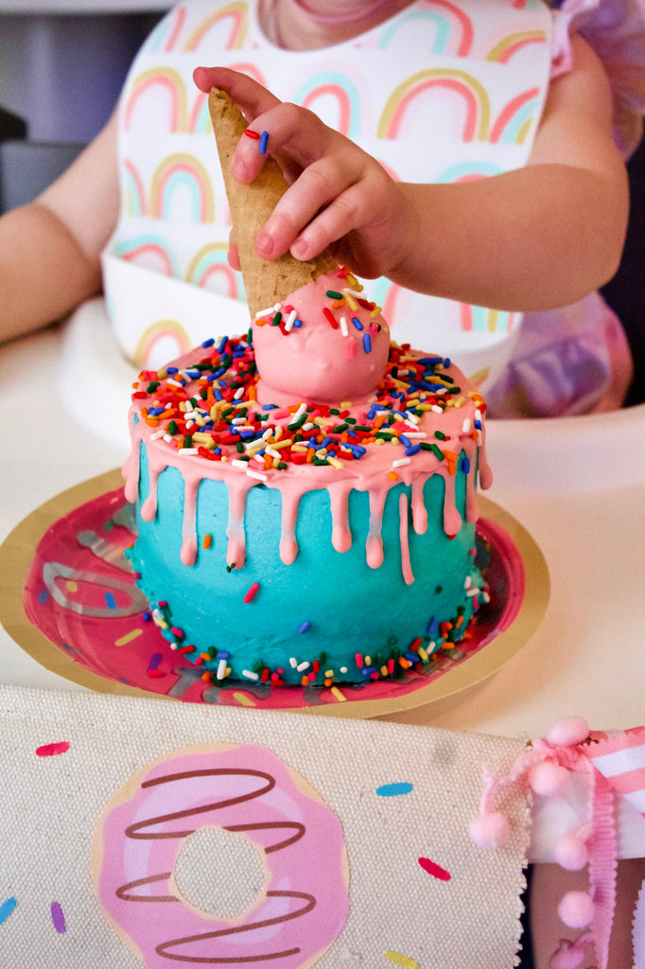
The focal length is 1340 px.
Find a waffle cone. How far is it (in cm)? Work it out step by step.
Position in the image: (256, 213)
Opposite edges: (214, 87), (284, 296)
Size in pixels = √((284 − 214)² + (296 − 87)²) = 220 px
True size ≈ 6.9 cm
Depth = focal length × true size ÷ size in pixels = 1340 × 6.9 ÷ 220 = 42.0 cm
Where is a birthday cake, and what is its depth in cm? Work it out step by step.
Position in the image: (308, 484)
Opposite edges: (220, 96), (332, 683)
Size in pixels = √((332 − 220)² + (683 − 96)²) = 598 px
True size ≈ 19.1 cm
Depth = focal length × true size ÷ size in pixels = 1340 × 19.1 ÷ 598 = 42.8 cm
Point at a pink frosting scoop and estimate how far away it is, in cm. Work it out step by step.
Position in the image: (321, 345)
Opposite edges: (259, 374), (381, 316)
Size in pixels = √((381 − 259)² + (374 − 316)²) = 135 px
True size ≈ 4.3 cm
Depth = focal length × true size ÷ size in pixels = 1340 × 4.3 ÷ 135 = 42.7 cm
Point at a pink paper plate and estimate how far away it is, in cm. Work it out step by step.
Position in the image: (148, 661)
Opposite edges: (24, 604), (523, 639)
Size in pixels = √((523 − 24)² + (639 − 604)²) = 500 px
True size ≈ 17.4 cm
Depth = focal length × true size ÷ size in pixels = 1340 × 17.4 ÷ 500 = 46.6 cm
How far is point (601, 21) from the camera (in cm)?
62.8
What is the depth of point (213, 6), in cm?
67.3
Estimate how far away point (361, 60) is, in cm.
62.7
